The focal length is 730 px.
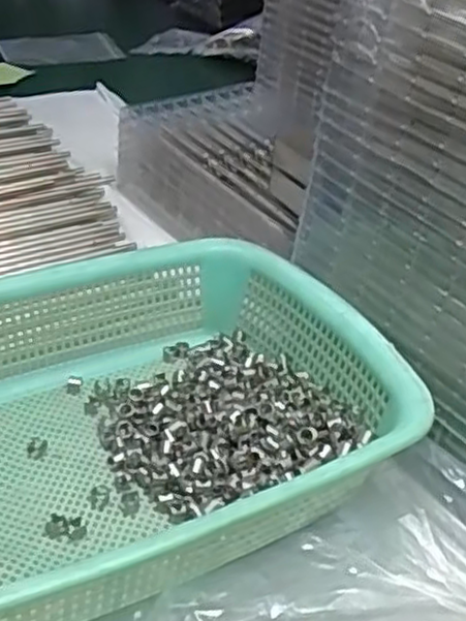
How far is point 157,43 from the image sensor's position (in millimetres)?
1116

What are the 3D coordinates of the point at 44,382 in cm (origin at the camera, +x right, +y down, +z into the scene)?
(-12.5, 4.8, 48.2)

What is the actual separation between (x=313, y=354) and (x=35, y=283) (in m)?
0.186

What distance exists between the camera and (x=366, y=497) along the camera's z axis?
16.75 inches

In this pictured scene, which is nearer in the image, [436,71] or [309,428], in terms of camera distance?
[436,71]

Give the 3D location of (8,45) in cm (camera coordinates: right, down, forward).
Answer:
(-34.4, -40.6, 108.9)

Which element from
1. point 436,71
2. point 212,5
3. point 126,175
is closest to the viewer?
point 436,71

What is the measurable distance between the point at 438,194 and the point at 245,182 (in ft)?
0.841

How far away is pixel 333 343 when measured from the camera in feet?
1.532

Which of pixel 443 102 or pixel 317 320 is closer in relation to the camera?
pixel 443 102

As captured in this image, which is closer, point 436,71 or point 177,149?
point 436,71

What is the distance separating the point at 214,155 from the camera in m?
0.648

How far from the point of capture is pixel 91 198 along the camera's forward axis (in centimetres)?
69.4

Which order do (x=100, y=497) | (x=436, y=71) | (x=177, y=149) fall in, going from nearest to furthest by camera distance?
(x=436, y=71)
(x=100, y=497)
(x=177, y=149)

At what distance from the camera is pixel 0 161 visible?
2.320ft

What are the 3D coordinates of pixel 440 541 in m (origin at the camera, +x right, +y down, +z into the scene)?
(0.113, 0.126, 0.409)

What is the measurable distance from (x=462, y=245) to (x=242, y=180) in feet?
0.906

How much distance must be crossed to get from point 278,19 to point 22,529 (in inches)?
21.91

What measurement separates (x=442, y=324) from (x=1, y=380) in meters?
0.275

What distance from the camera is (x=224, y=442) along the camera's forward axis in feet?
1.415

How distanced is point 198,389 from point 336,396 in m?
0.088

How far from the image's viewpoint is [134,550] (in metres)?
0.302

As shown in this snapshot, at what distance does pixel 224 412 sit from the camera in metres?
0.448
